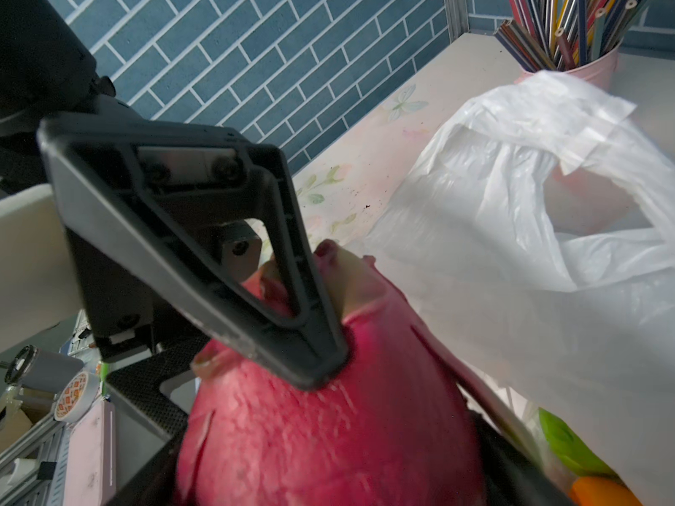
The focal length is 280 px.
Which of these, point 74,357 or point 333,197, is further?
point 74,357

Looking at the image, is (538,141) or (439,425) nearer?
(439,425)

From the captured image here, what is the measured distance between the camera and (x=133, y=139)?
69mm

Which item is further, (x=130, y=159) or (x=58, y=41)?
(x=58, y=41)

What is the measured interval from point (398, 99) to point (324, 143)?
0.202 m

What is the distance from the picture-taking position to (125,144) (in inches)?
2.63

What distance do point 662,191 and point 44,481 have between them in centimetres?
89.8

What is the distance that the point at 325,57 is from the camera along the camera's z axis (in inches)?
25.45

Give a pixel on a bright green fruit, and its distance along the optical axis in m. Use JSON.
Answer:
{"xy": [565, 442], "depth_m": 0.212}

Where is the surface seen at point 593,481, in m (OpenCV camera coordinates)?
(0.179, 0.150, 0.199)

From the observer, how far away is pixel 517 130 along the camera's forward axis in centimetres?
12.4

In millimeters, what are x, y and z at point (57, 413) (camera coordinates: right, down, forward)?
(-592, 317, 568)

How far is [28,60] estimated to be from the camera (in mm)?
98

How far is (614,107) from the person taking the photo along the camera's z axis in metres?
0.103

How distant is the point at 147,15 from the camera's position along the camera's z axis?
0.494 m

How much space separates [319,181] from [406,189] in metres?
0.487

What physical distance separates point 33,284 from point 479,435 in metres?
0.139

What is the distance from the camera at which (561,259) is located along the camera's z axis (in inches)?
5.74
